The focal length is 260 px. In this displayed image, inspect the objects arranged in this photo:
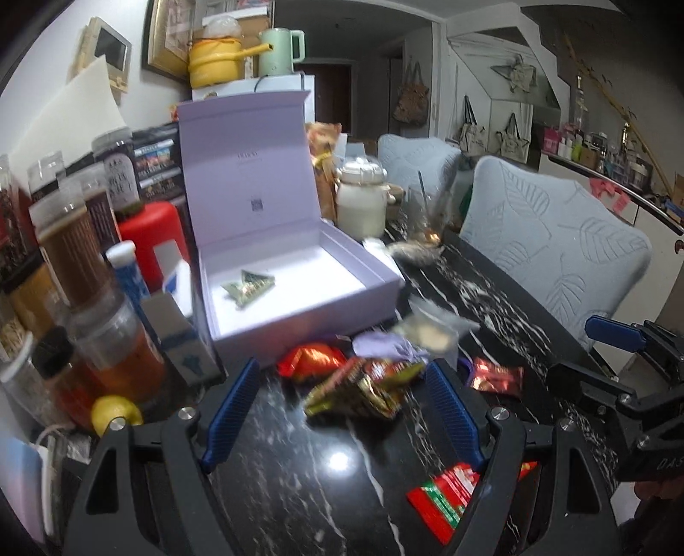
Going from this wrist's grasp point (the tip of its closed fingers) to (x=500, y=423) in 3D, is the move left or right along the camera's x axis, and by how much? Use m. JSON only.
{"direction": "right", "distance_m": 0.049}

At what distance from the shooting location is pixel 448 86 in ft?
4.82

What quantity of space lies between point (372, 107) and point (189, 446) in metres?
3.78

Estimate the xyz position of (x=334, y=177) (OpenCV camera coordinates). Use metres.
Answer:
(-0.011, -0.209, 0.460)

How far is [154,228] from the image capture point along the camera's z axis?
0.25m

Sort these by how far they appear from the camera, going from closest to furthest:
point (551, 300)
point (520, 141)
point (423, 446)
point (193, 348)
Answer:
point (423, 446) → point (193, 348) → point (551, 300) → point (520, 141)

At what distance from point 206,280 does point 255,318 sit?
93mm

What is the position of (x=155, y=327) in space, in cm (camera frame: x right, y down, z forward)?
(-16.2, 3.4, 18.8)

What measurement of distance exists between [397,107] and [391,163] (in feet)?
5.47

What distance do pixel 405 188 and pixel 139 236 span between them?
78.3 centimetres

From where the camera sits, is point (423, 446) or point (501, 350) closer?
point (423, 446)

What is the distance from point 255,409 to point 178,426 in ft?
0.59

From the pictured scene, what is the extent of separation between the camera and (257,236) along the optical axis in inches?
16.43

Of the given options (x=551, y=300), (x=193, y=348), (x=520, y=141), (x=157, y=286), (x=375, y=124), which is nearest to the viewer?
(x=193, y=348)

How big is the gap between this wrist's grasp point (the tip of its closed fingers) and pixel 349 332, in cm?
18.0

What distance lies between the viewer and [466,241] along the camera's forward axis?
1.752 feet

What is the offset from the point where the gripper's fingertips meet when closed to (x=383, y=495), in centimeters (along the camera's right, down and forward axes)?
(3.5, 13.0, 2.9)

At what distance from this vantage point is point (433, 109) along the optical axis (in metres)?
1.60

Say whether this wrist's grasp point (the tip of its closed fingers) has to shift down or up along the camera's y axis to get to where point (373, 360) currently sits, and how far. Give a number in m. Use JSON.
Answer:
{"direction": "down", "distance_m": 0.024}

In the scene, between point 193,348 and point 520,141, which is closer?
point 193,348

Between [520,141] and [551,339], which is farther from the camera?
[520,141]

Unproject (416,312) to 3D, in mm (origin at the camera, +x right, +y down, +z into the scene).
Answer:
(83, 25, 278)

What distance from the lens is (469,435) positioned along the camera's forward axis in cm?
6.3

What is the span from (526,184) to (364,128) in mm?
3440

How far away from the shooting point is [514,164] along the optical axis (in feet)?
5.77

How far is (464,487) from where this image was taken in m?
0.15

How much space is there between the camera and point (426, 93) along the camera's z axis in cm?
166.9
